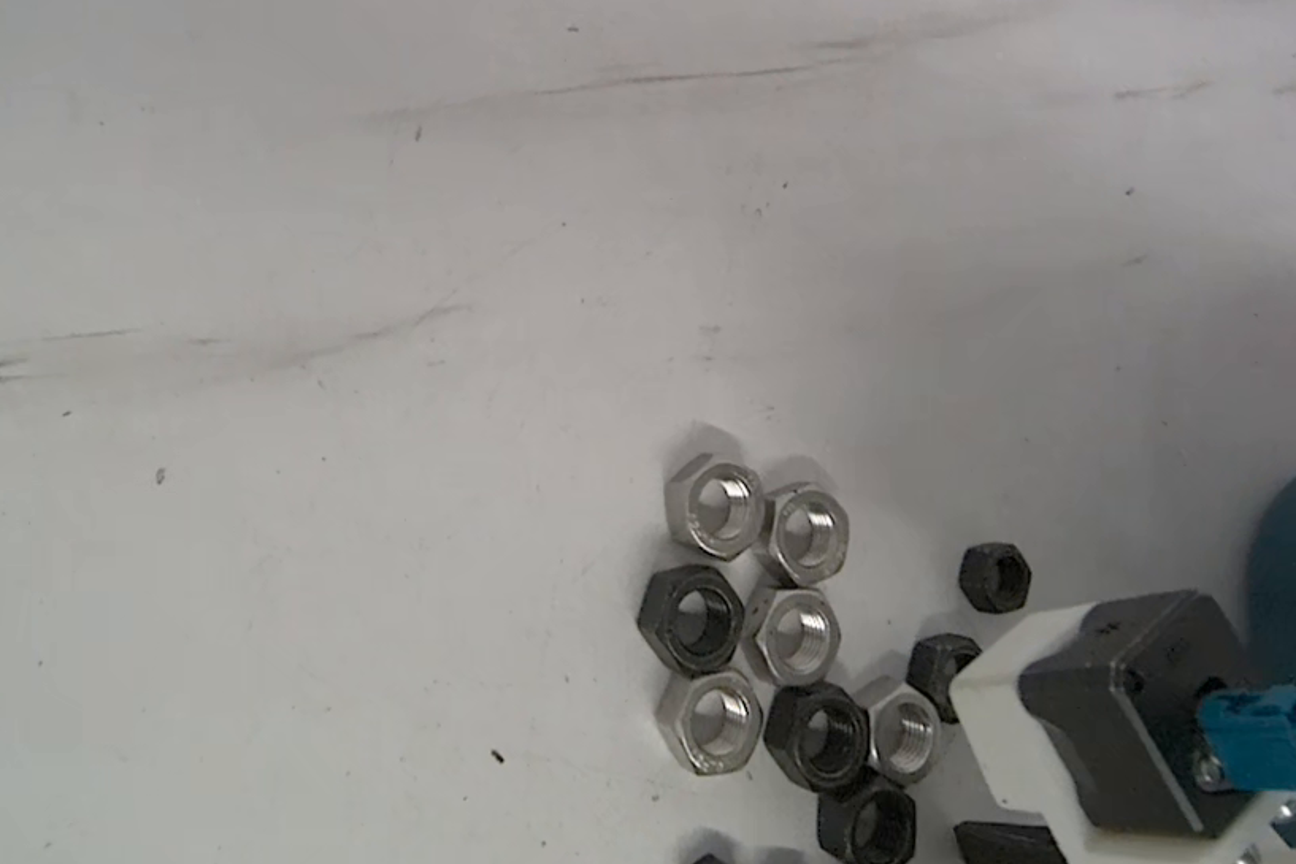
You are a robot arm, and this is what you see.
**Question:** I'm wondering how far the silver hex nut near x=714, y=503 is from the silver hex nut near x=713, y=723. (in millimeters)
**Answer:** 53

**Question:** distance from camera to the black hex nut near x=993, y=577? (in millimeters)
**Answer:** 310

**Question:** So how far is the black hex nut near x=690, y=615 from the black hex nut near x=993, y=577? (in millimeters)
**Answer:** 97

